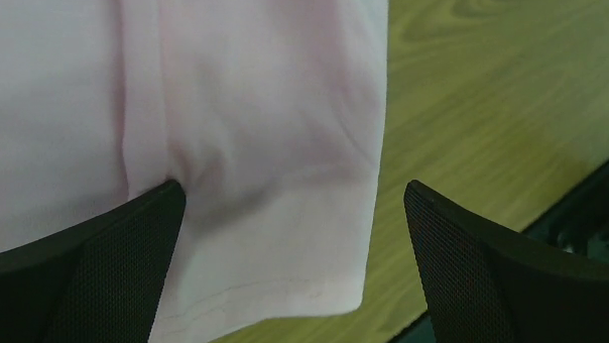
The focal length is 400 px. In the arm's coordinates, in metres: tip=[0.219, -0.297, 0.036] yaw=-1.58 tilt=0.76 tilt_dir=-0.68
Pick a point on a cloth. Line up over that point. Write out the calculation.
Cloth: at (189, 37)
Going straight down, the gripper lands at: (265, 170)
Gap right in the image ~ -0.028 m
Gap up in the image ~ 0.055 m
Image right, in the arm's axes = (cos(yaw), sin(yaw)) = (cos(-1.58), sin(-1.58)) = (-0.009, -1.000)
Image up, in the arm's axes = (-sin(yaw), cos(yaw)) = (1.000, -0.009)
Move = gap right * image right + gap up * image up = -0.028 * (-0.009, -1.000) + 0.055 * (1.000, -0.009) = (0.055, 0.028) m
Goal = tip + move = (0.219, -0.297) + (0.055, 0.028) = (0.274, -0.269) m
Length of the move = sqrt(0.055**2 + 0.028**2) = 0.062 m
Lined up before the move (within 0.02 m)? 0.062 >= 0.02, so no
